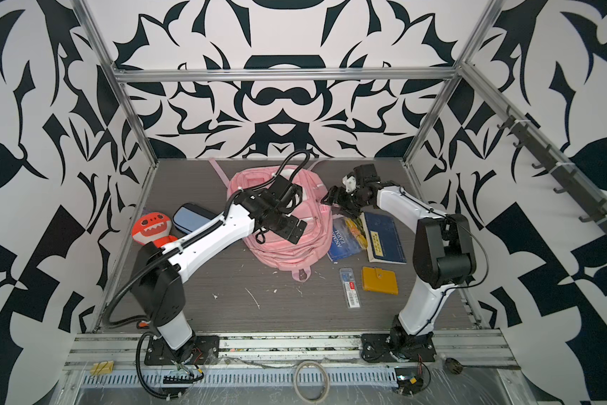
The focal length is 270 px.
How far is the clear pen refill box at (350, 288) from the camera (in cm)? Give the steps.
Edges: (345, 267), (355, 308)
Actual size: about 12.7 cm
Apparent size = sqrt((355 - 345)^2 + (308 - 267)^2) = 42 px
Distance from the camera = focal length * actual size / apparent size = 270 * 12.7 / 42 = 81.6 cm
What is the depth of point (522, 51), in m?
0.726
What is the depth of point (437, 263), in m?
0.510
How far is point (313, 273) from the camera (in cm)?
89.6
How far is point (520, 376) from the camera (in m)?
0.721
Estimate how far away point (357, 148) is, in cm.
125.8
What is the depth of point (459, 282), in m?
0.534
